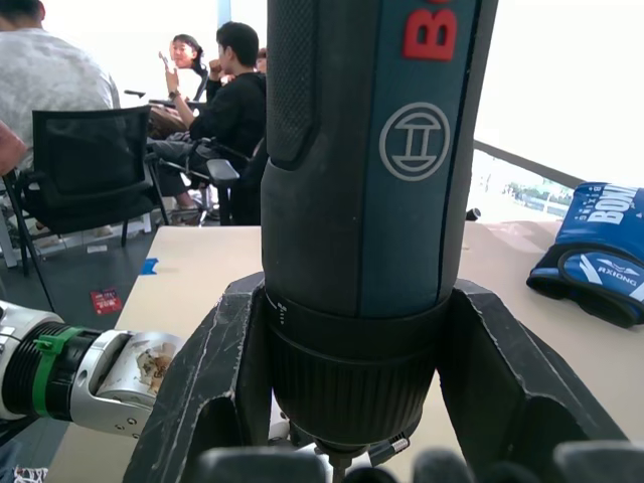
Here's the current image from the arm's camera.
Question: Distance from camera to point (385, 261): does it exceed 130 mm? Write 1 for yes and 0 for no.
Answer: 0

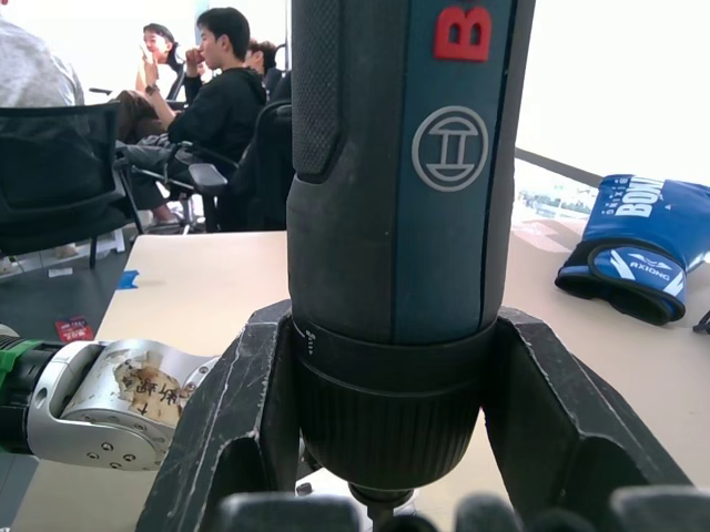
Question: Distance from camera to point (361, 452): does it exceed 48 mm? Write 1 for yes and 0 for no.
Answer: 1

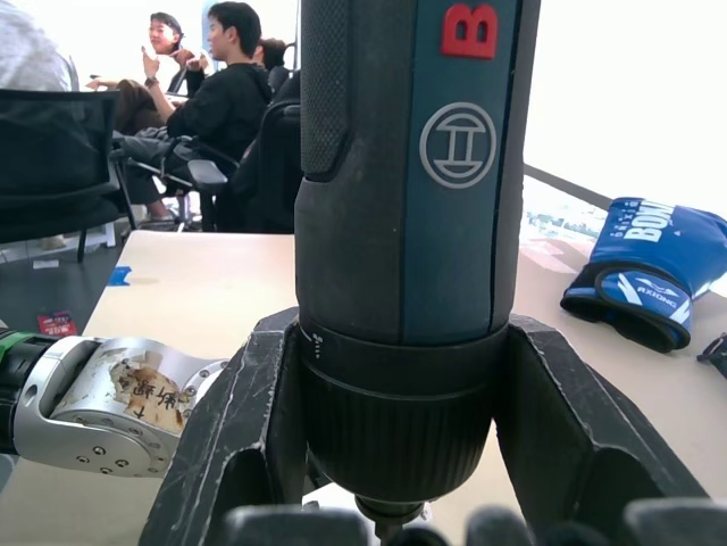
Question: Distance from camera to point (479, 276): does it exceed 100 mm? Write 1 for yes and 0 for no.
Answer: 0

